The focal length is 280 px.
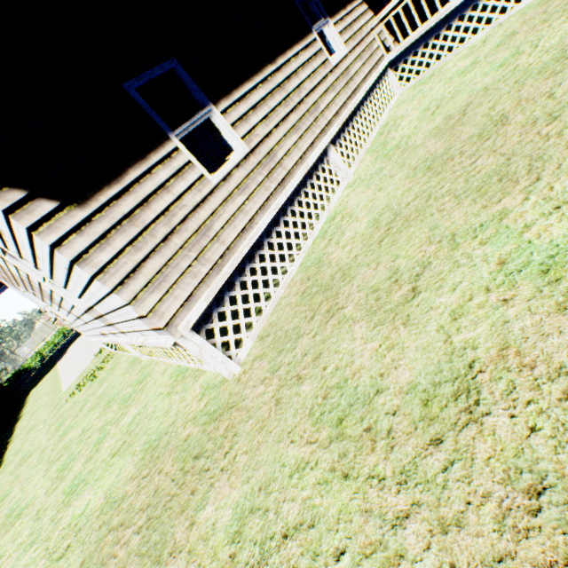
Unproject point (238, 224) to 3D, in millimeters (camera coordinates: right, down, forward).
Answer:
(-710, -917, 4414)

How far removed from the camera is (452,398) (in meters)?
1.94

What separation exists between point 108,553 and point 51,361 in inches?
1703

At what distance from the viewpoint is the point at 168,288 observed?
11.8ft

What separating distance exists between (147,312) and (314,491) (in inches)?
101

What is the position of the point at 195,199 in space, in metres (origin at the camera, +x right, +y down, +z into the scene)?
(-1.25, -1.20, 4.03)

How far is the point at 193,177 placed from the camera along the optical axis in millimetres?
4051

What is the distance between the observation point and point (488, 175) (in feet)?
10.9

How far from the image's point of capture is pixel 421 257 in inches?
123

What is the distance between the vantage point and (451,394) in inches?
77.2

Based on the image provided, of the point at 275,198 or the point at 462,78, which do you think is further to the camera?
the point at 462,78

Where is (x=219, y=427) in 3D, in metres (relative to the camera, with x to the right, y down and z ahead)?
(-0.78, 1.75, 3.46)

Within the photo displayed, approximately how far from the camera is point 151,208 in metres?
3.62

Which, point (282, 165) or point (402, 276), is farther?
point (282, 165)

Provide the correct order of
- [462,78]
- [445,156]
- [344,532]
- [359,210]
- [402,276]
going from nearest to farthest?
[344,532]
[402,276]
[445,156]
[359,210]
[462,78]

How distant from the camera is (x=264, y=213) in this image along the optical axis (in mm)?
4770

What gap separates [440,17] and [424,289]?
28.6 ft

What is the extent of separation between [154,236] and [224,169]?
5.19 ft

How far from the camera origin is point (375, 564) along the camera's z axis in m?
1.61

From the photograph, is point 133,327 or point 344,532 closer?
point 344,532

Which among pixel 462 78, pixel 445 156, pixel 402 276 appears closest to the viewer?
pixel 402 276

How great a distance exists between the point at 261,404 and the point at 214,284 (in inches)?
65.6

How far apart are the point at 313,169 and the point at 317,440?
509 cm
